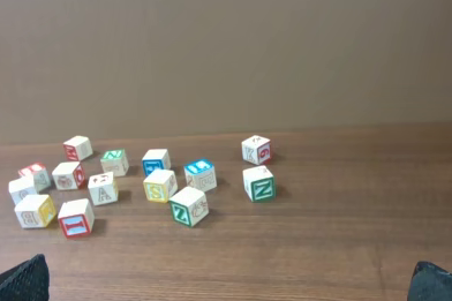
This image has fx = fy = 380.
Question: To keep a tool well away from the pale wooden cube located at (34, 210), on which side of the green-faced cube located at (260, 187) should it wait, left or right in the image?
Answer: Right.

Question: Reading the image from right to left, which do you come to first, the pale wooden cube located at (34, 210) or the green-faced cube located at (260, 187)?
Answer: The green-faced cube.

